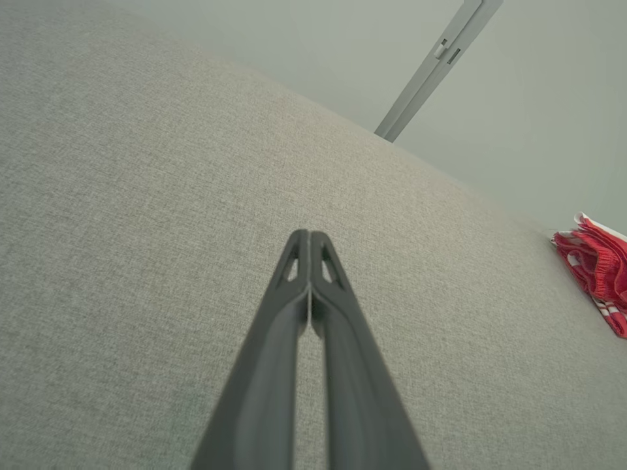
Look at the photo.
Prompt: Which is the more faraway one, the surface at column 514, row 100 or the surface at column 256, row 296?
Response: the surface at column 514, row 100

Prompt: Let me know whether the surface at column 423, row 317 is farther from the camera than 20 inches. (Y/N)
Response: N

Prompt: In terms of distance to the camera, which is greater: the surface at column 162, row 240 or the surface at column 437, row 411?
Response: the surface at column 437, row 411

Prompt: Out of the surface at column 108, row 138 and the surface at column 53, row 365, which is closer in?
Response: the surface at column 53, row 365

